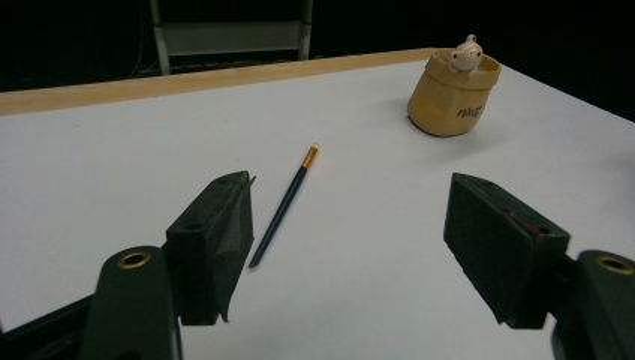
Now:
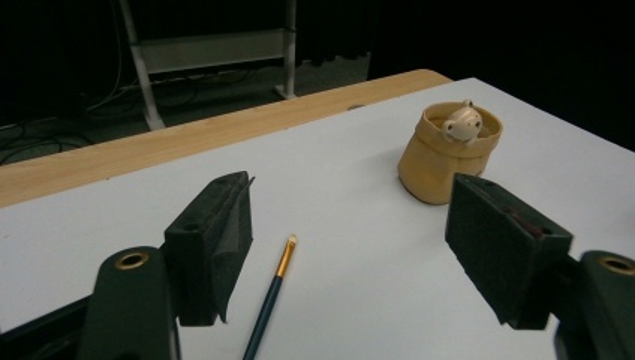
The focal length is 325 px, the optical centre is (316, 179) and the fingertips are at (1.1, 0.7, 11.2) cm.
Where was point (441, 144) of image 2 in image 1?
[446, 76]
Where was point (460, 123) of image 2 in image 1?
[464, 53]
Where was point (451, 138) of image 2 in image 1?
[455, 69]
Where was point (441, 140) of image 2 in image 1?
[446, 72]
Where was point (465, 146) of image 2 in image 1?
[467, 77]
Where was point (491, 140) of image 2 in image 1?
[492, 75]
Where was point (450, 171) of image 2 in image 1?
[453, 103]
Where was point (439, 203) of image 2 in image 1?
[444, 135]
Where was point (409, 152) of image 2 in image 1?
[418, 90]
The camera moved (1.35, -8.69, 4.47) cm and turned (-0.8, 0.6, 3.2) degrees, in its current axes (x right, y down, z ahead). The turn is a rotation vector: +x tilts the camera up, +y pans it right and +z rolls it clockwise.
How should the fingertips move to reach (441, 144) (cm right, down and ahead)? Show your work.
In image 1: (446, 76)
Lens distortion: small
Corrected for the turn = (446, 76) rotated by (0.8, -0.6, -3.2) degrees = (437, 64)
Parallax in y = 64 - 144 = -80 px
Pixels from centre = 64 - 179 = -115 px
Depth = (focal length * move down - pixels from centre * move ahead) / parallax = (325 * (-8.69) - (-115) * 4.47) / (-80) = (-2824.25 - (-514.05)) / (-80) = -2310.2 / (-80) = 28.9 cm
Right of the camera = (x - centre x) * depth / focal length = (441 - 316) * 28.9 / 325 = 11.1 cm
Down from the camera = (y - centre y) * depth / focal length = (144 - 179) * 28.9 / 325 = -3.1 cm
Offset = (right, down, depth) - fingertips = (11.1, -3.1, 28.9) - (1.1, 0.7, 11.2) = (10.0, -3.8, 17.7) cm
Is that point where the fingertips would close? no
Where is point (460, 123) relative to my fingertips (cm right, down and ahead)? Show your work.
In image 1: (464, 53)
Lens distortion: small
Corrected for the turn = (464, 53) rotated by (0.8, -0.6, -3.2) degrees = (453, 40)
Parallax in y = 40 - 123 = -83 px
Pixels from centre = 40 - 179 = -139 px
Depth = (focal length * move down - pixels from centre * move ahead) / parallax = (325 * (-8.69) - (-139) * 4.47) / (-83) = (-2824.25 - (-621.33)) / (-83) = -2202.92 / (-83) = 26.5 cm
Right of the camera = (x - centre x) * depth / focal length = (460 - 316) * 26.5 / 325 = 11.7 cm
Down from the camera = (y - centre y) * depth / focal length = (123 - 179) * 26.5 / 325 = -4.6 cm
Offset = (right, down, depth) - fingertips = (11.7, -4.6, 26.5) - (1.1, 0.7, 11.2) = (10.6, -5.3, 15.3) cm
Is that point where the fingertips would close? no
